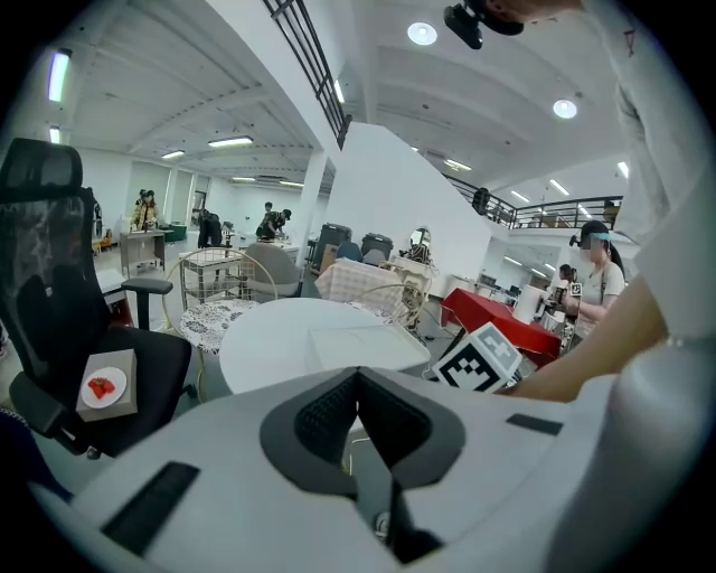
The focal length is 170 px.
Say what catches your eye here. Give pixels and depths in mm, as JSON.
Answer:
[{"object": "box", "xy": [363, 341], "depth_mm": 351}]

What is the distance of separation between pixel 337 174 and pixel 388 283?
335.8cm

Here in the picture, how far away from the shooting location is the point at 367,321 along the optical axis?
0.61 m

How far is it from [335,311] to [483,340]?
1.670 ft

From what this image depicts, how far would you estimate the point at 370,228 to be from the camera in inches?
143.97

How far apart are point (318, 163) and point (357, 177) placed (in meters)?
1.07

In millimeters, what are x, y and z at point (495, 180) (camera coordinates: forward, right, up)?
(5204, 5774, 4401)

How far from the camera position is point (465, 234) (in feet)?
11.41

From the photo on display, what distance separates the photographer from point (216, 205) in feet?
16.69

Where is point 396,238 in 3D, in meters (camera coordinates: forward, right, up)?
(3.657, 0.888, 1.052)

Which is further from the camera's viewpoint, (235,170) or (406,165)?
(235,170)

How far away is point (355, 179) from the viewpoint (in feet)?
11.25

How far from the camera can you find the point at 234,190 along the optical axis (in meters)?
5.00

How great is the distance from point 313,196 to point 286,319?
116.81 inches

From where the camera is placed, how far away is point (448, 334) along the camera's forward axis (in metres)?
2.21

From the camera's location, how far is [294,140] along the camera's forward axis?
8.882ft

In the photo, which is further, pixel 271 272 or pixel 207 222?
pixel 207 222

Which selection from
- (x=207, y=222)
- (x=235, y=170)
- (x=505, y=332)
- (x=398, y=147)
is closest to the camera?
(x=505, y=332)
